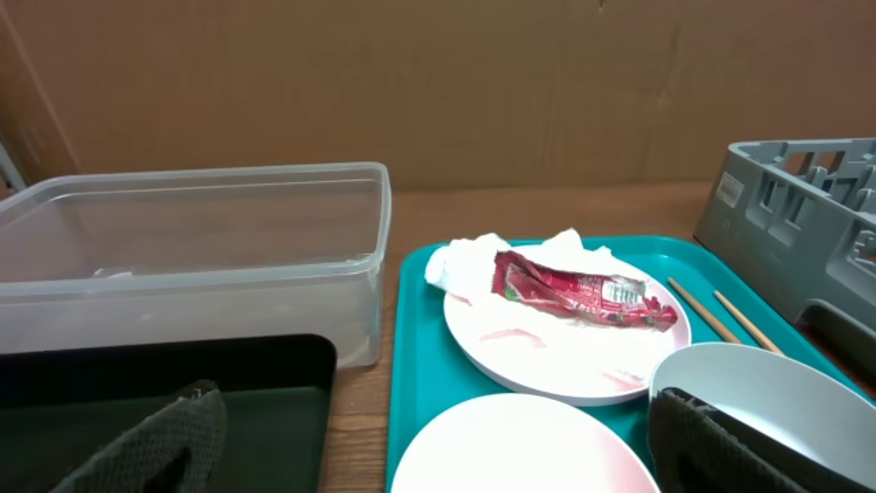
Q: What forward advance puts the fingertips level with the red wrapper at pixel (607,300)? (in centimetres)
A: roughly 21.5 centimetres
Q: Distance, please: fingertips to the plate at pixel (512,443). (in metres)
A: roughly 0.155 metres
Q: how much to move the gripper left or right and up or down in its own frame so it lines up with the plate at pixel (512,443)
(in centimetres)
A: 3.8 centimetres to the right, 12.0 centimetres down
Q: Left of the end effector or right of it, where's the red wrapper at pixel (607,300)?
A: right
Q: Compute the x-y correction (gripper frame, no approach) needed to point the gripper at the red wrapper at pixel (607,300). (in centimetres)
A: 12.7 centimetres to the right, 11.2 centimetres down
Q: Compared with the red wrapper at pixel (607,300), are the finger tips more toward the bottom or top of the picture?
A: bottom
